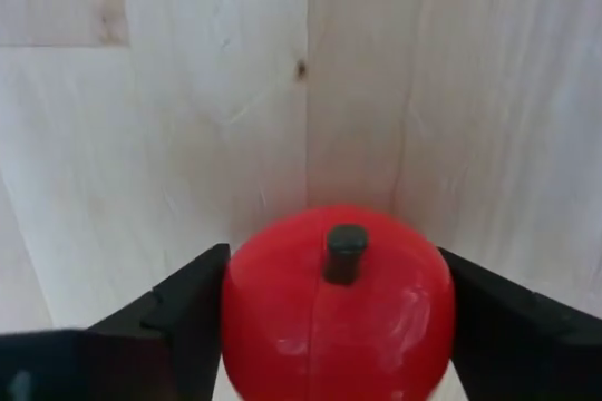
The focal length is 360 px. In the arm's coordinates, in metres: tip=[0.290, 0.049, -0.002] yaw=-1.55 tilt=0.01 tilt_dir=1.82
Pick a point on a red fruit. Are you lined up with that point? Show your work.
Red fruit: pixel (338, 303)
Where the gripper would land: (338, 266)
Offset right in the image ≈ -0.003 m
Offset up in the image ≈ 0.011 m (measured in the arm's xy plane; from this camera angle, the point appears below the landing spot)
Image right, in the arm's axes = (cos(yaw), sin(yaw)) = (cos(-1.55), sin(-1.55)) = (0.021, -1.000)
Image up, in the arm's axes = (-sin(yaw), cos(yaw)) = (1.000, 0.021)
Move = offset right * image right + offset up * image up = -0.003 * (0.021, -1.000) + 0.011 * (1.000, 0.021) = (0.011, 0.003) m
Target = tip + move = (0.290, 0.049) + (0.011, 0.003) = (0.301, 0.052) m
Distance to move = sqrt(0.011^2 + 0.003^2) = 0.011 m
Lined up (within 0.02 m)? 0.011 < 0.02, so yes
